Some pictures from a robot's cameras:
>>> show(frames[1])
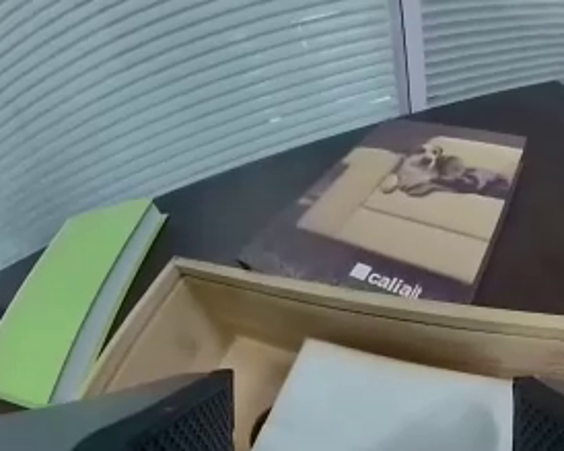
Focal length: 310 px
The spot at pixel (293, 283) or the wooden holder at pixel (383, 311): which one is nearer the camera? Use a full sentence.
Looking at the spot at pixel (293, 283) and the wooden holder at pixel (383, 311), the camera sits closer to the wooden holder at pixel (383, 311).
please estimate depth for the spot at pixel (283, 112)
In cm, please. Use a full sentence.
Measured from the camera, the spot at pixel (283, 112) is 48.3 cm away.
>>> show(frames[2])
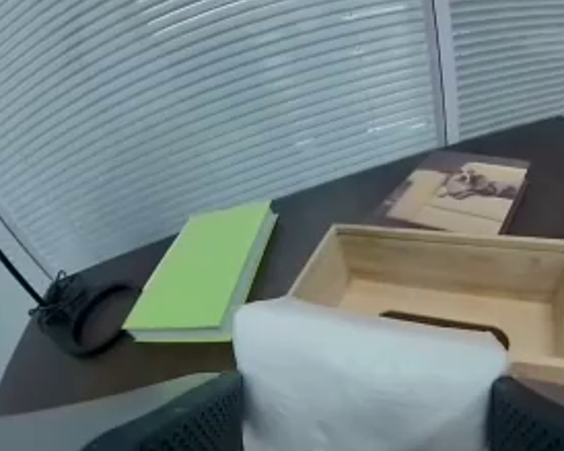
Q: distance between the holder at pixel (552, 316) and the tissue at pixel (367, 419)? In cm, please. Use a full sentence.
The distance separating the holder at pixel (552, 316) and the tissue at pixel (367, 419) is roughly 24.1 cm.
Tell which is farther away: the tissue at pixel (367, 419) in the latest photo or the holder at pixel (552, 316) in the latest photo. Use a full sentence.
When the tissue at pixel (367, 419) in the latest photo and the holder at pixel (552, 316) in the latest photo are compared by camera distance, the farther is the holder.
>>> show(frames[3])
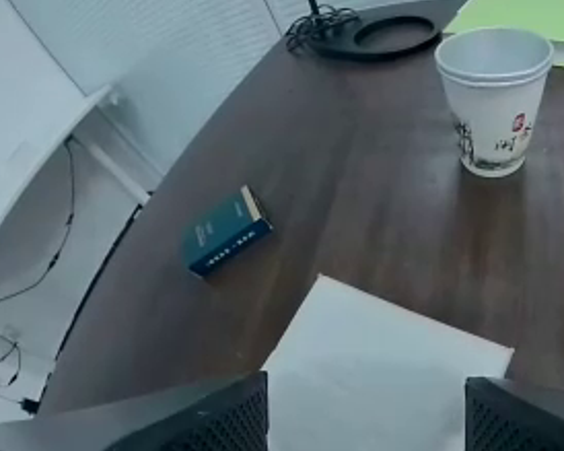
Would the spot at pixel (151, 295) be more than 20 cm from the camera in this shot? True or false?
True
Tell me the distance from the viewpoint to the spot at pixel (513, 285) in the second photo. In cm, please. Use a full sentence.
The spot at pixel (513, 285) in the second photo sits 22.0 cm from the camera.
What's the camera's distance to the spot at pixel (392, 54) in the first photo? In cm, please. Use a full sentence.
Measured from the camera, the spot at pixel (392, 54) in the first photo is 43.9 cm away.
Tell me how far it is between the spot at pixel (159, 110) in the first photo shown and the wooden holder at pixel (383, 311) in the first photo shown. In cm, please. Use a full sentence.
distance from the spot at pixel (159, 110) in the first photo shown to the wooden holder at pixel (383, 311) in the first photo shown is roughly 45.9 cm
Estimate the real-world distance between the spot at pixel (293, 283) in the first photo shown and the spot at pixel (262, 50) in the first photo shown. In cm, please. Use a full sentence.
A straight line from the spot at pixel (293, 283) in the first photo shown to the spot at pixel (262, 50) in the first photo shown would be 40.2 cm long.
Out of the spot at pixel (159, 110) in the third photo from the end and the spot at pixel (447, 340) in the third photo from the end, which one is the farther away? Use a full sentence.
As for the spot at pixel (159, 110) in the third photo from the end and the spot at pixel (447, 340) in the third photo from the end, the farther away is the spot at pixel (159, 110) in the third photo from the end.
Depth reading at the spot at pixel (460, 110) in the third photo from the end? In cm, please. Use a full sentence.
Along the camera's viewing axis, the spot at pixel (460, 110) in the third photo from the end is 34.8 cm out.
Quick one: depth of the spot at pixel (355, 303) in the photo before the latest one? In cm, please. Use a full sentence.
Looking through the camera, the spot at pixel (355, 303) in the photo before the latest one is about 30.9 cm away.
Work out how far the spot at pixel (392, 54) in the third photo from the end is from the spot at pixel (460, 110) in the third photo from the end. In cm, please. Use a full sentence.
The actual distance between the spot at pixel (392, 54) in the third photo from the end and the spot at pixel (460, 110) in the third photo from the end is close to 16.5 cm.
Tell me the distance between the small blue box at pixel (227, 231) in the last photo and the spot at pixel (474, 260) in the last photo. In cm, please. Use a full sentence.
Measured in 3D, the distance from the small blue box at pixel (227, 231) in the last photo to the spot at pixel (474, 260) in the last photo is 19.5 cm.
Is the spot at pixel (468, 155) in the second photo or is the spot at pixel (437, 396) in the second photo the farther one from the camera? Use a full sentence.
Of the spot at pixel (468, 155) in the second photo and the spot at pixel (437, 396) in the second photo, the more remote from the camera is the spot at pixel (468, 155) in the second photo.
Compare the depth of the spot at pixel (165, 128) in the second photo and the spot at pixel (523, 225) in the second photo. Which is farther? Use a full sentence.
Of the spot at pixel (165, 128) in the second photo and the spot at pixel (523, 225) in the second photo, the more remote from the camera is the spot at pixel (165, 128) in the second photo.
